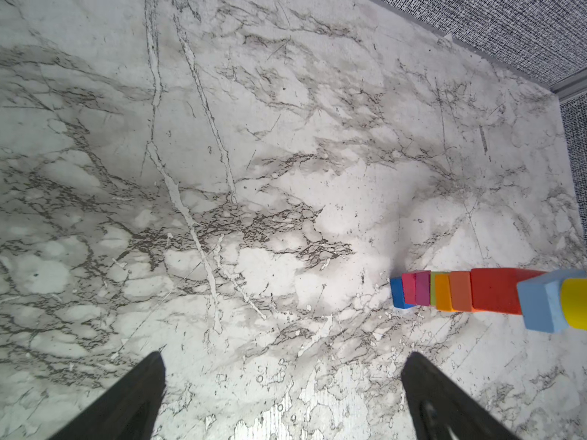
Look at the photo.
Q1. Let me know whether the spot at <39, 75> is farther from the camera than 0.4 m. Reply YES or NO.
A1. NO

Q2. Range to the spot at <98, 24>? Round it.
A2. roughly 0.20 m

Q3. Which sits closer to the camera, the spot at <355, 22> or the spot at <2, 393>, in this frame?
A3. the spot at <2, 393>

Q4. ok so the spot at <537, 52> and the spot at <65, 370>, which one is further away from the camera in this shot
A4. the spot at <537, 52>

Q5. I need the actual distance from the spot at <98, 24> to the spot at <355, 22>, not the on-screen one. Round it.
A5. roughly 0.28 m

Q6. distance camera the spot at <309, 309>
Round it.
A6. roughly 0.24 m

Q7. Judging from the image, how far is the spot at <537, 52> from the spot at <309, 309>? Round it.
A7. roughly 0.65 m

